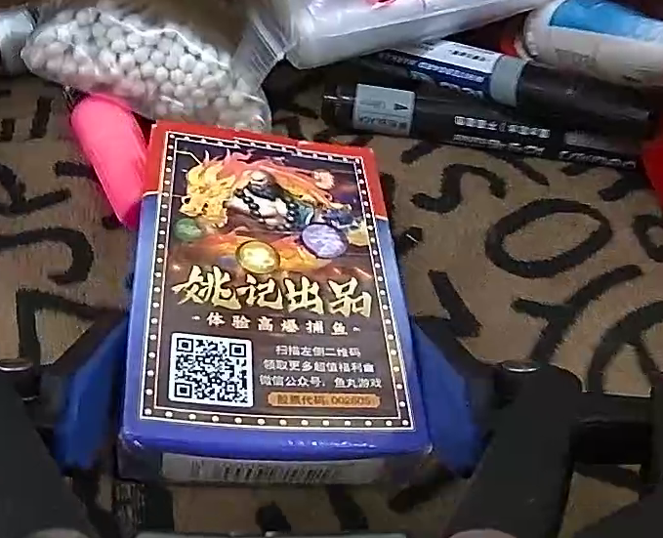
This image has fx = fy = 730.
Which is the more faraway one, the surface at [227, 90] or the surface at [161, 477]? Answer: surface at [227, 90]
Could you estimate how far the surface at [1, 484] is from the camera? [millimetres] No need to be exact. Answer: 73
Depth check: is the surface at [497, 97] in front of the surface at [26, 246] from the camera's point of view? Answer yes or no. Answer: no
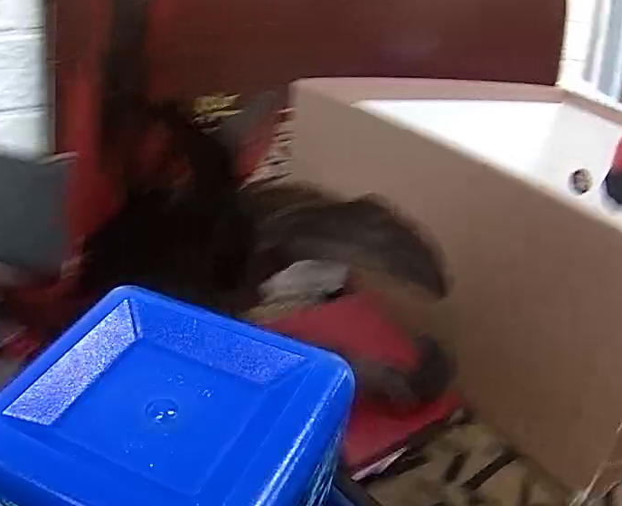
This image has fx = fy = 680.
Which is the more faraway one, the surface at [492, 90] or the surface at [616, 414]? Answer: surface at [492, 90]
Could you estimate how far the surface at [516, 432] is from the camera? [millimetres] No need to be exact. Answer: 261
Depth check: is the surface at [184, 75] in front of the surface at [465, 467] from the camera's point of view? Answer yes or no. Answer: no
